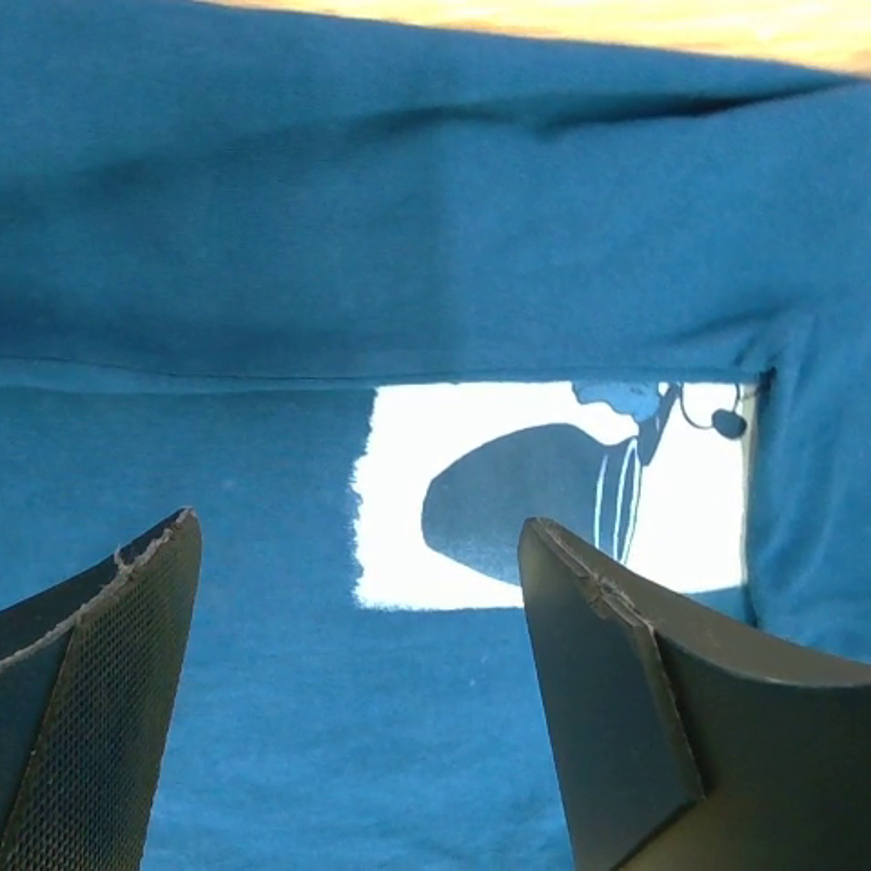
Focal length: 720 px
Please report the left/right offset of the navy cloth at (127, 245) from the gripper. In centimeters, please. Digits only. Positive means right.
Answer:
-6.1
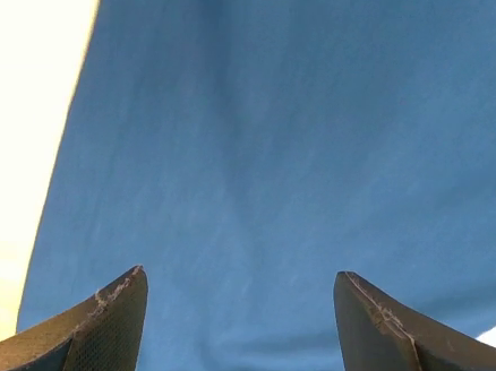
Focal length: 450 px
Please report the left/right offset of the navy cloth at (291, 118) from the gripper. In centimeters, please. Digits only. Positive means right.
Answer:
+2.2
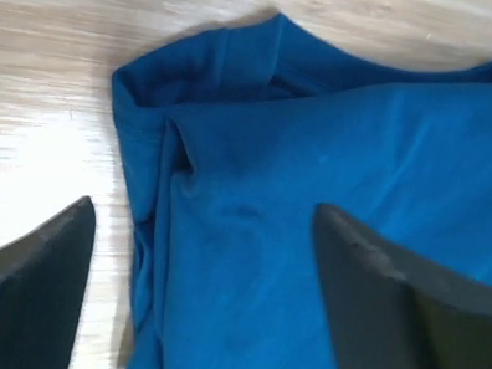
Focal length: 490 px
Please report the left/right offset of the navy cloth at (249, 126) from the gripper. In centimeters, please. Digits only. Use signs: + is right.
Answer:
+1.5
